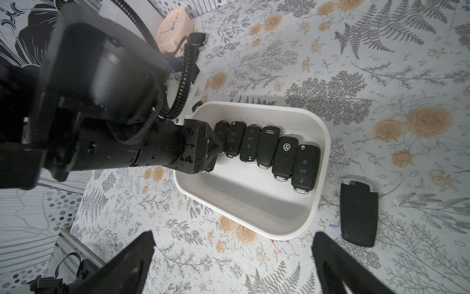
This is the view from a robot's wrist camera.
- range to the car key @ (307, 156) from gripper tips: 19.5 cm
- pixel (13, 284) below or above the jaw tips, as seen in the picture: below
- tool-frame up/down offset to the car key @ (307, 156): 3.5 cm down
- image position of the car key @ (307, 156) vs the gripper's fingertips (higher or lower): higher
